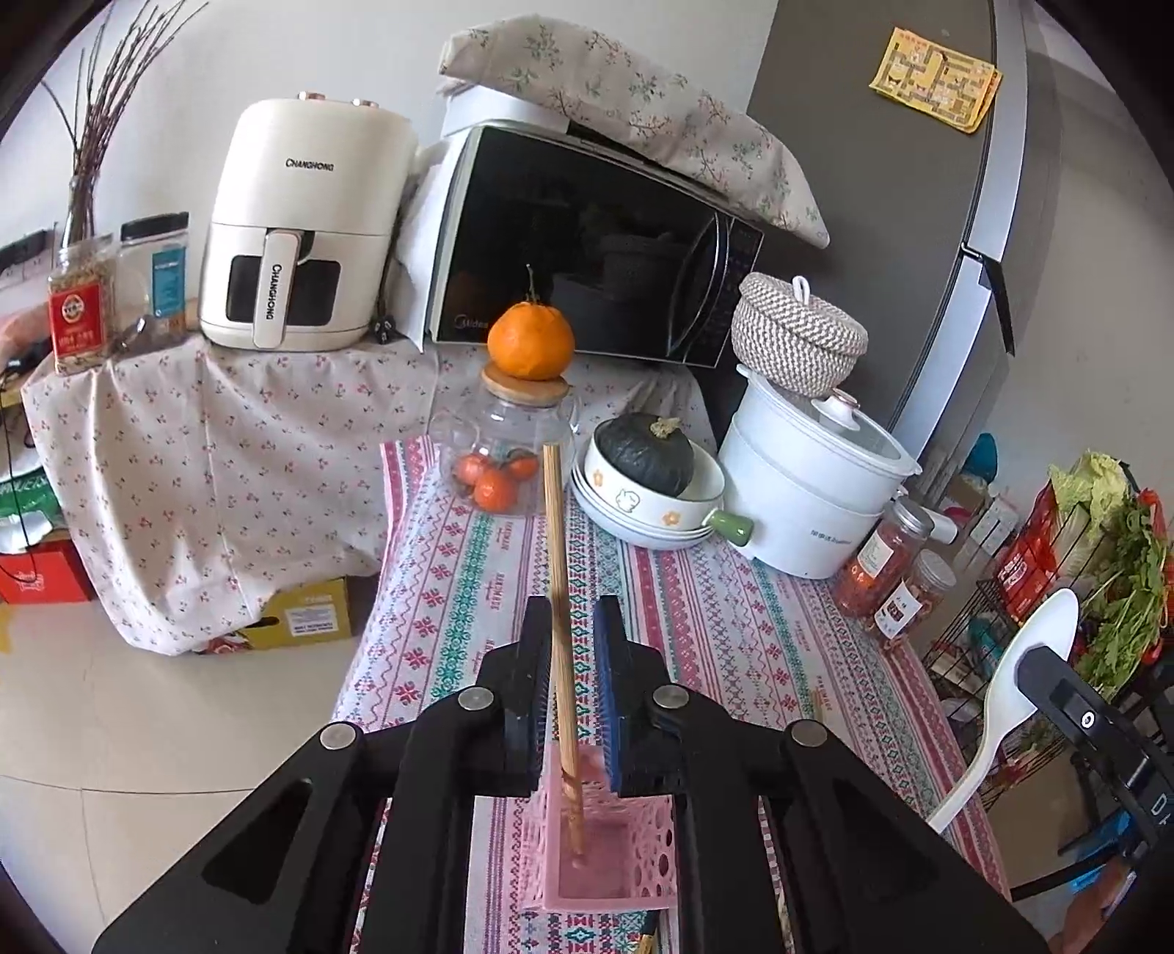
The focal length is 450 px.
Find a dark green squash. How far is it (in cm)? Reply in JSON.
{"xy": [650, 448], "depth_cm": 43.1}
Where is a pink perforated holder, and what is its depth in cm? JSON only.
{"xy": [629, 866], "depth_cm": 19.8}
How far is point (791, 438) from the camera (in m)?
0.42
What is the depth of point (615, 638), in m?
0.10
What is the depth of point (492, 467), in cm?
44.2
